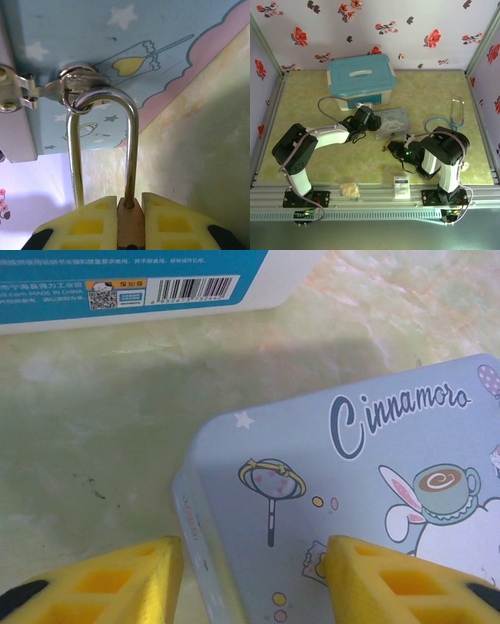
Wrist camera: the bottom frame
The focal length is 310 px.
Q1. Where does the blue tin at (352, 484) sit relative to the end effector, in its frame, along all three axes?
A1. Estimate: 3 cm right, 1 cm up and 1 cm forward.

